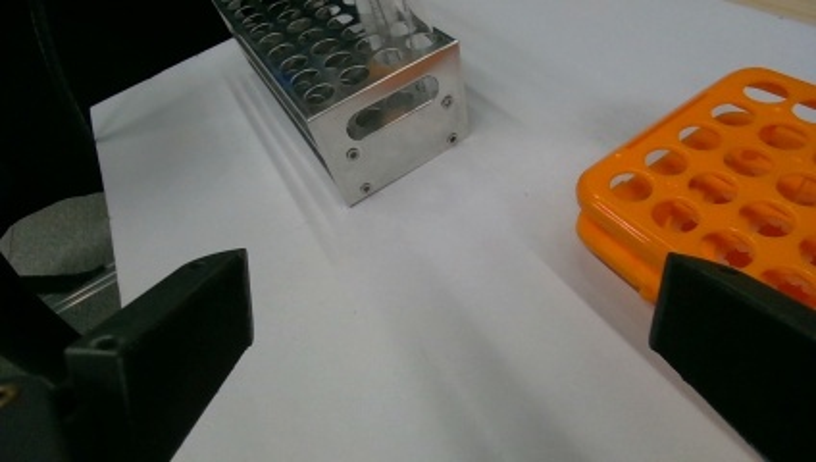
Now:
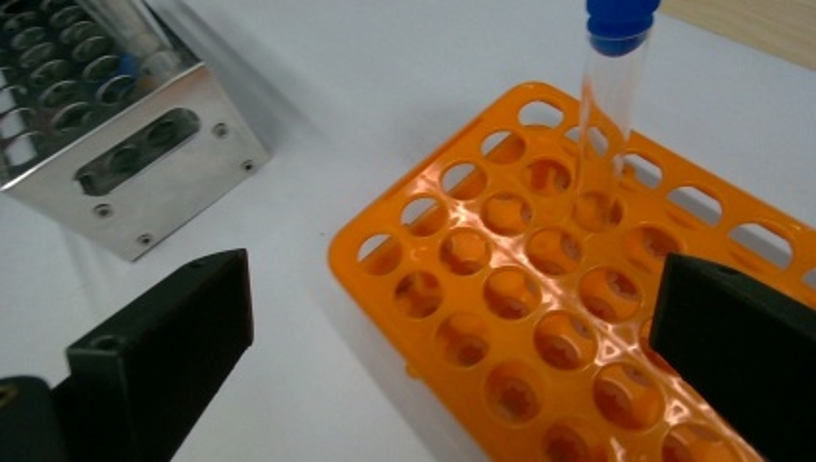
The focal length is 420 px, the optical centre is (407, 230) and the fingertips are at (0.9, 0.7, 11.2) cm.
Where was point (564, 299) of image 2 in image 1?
out of view
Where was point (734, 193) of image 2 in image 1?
out of view
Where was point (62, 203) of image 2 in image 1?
[334, 140]
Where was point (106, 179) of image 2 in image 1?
[357, 129]
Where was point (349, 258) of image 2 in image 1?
[602, 188]
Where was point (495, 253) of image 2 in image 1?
[745, 188]
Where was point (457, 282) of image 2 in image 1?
[711, 208]
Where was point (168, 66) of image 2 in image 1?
[427, 43]
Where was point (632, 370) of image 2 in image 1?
out of view
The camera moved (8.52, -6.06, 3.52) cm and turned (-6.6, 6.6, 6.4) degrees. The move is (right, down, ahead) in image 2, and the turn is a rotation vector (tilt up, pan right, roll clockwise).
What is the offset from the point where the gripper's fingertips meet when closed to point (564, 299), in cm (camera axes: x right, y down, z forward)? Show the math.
Match in image 1: out of view, so can't triangulate
Depth ~ 13.7 cm
Right of the camera = (x - centre x) * depth / focal length = (564 - 407) * 13.7 / 420 = 5.1 cm
Down from the camera = (y - centre y) * depth / focal length = (299 - 230) * 13.7 / 420 = 2.3 cm
From the fingertips = (right, down, depth) - fingertips = (5.1, 2.3, 13.7) - (0.9, 0.7, 11.2) = (4.2, 1.6, 2.5) cm
Between the fingers? no
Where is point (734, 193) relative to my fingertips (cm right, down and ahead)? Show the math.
Match in image 1: out of view, so can't triangulate
Depth ~ 14.3 cm
Right of the camera = (x - centre x) * depth / focal length = (734 - 407) * 14.3 / 420 = 11.1 cm
Down from the camera = (y - centre y) * depth / focal length = (193 - 230) * 14.3 / 420 = -1.3 cm
From the fingertips = (right, down, depth) - fingertips = (11.1, -1.3, 14.3) - (0.9, 0.7, 11.2) = (10.2, -2.0, 3.1) cm
Between the fingers? no
